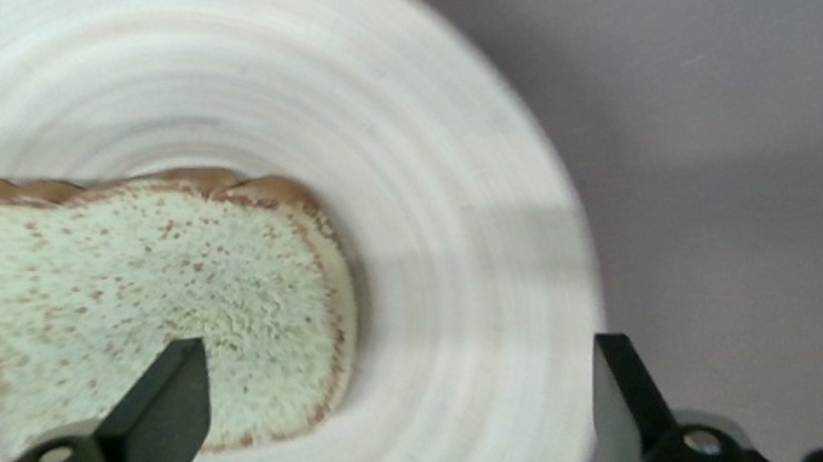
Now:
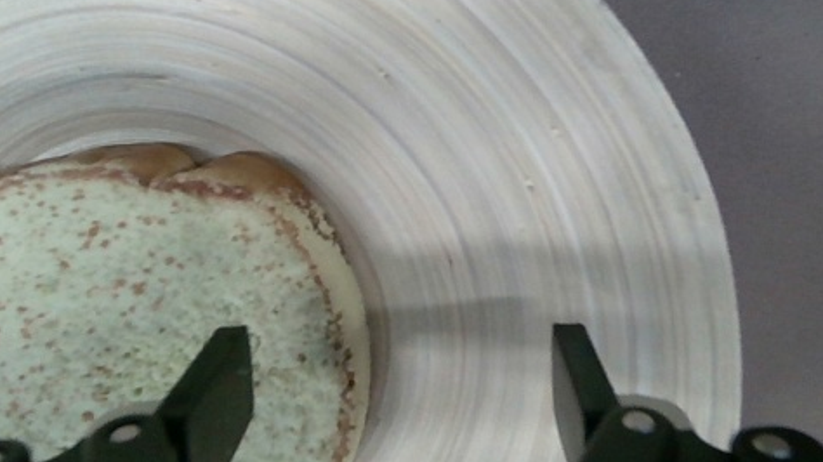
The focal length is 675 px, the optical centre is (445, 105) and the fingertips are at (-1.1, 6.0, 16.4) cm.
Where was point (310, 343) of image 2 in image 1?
[313, 309]
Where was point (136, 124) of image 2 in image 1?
[198, 153]
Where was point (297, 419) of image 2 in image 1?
[304, 363]
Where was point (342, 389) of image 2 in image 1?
[335, 342]
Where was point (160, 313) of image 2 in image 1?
[212, 285]
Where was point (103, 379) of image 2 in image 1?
[170, 330]
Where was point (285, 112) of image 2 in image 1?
[301, 148]
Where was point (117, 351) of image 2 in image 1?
[181, 311]
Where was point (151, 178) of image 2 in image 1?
[210, 192]
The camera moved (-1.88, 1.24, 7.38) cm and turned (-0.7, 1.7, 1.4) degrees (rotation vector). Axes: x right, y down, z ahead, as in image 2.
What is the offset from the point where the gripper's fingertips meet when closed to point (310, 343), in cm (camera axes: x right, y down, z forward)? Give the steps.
Same point in image 1: (313, 309)
Lens distortion: small
With the camera's turn undone = (313, 309) rotated by (0.7, -1.7, -1.4) degrees = (298, 305)
Parallax in y = 305 - 343 = -38 px
Pixels from centre = 305 - 105 = 200 px
Depth = (focal length · move down - pixels from centre · move ahead) / parallax = (675 · 1.24 - 200 · 7.38) / (-38) = (837 - 1476) / (-38) = -639 / (-38) = 16.8 cm
Right of the camera = (x - centre x) · depth / focal length = (310 - 445) · 16.8 / 675 = -3.4 cm
Down from the camera = (y - centre y) · depth / focal length = (343 - 105) · 16.8 / 675 = 5.9 cm
From the fingertips = (right, down, depth) - fingertips = (-3.4, 5.9, 16.8) - (-1.1, 6.0, 16.4) = (-2.3, -0.1, 0.4) cm
Between the fingers? maybe
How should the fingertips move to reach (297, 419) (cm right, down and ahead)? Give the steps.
Same point in image 1: (304, 363)
Lens distortion: small
With the camera's turn undone = (304, 363) rotated by (0.7, -1.7, -1.4) degrees = (290, 359)
Parallax in y = 359 - 419 = -60 px
Pixels from centre = 359 - 105 = 254 px
Depth = (focal length · move down - pixels from centre · move ahead) / parallax = (675 · 1.24 - 254 · 7.38) / (-60) = (837 - 1874.52) / (-60) = -1037.52 / (-60) = 17.3 cm
Right of the camera = (x - centre x) · depth / focal length = (297 - 445) · 17.3 / 675 = -3.8 cm
Down from the camera = (y - centre y) · depth / focal length = (419 - 105) · 17.3 / 675 = 8.0 cm
From the fingertips = (right, down, depth) - fingertips = (-3.8, 8.0, 17.3) - (-1.1, 6.0, 16.4) = (-2.7, 2.0, 0.9) cm
Between the fingers? no
